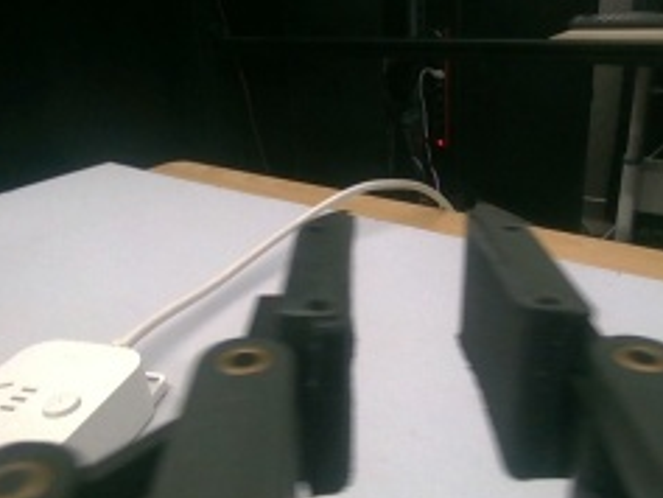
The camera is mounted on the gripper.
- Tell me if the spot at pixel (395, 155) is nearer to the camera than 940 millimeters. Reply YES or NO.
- NO
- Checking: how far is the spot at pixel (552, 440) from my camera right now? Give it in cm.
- About 7.8 centimeters
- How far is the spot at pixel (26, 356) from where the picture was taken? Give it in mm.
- About 304 millimeters
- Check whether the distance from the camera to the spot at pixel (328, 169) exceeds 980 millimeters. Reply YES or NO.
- YES
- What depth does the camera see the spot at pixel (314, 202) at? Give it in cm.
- About 61.2 centimeters
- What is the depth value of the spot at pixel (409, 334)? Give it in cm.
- About 36.0 centimeters
